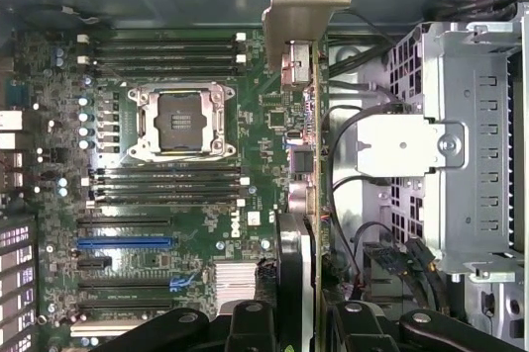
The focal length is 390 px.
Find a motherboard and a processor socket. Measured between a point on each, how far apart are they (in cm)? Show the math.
Motherboard: pixel (164, 154), depth ≈ 37.5 cm
Processor socket: pixel (179, 115), depth ≈ 37.6 cm
Difference across the image ≈ 4.1 cm
Depth difference = 37.6 - 37.5 = 0.1 cm
Total distance = √(difference across the image² + depth difference²) = √(4.1² + 0.1²) = 4.1 cm
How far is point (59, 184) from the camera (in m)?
0.37
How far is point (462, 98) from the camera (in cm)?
30.5
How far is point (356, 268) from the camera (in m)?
0.36
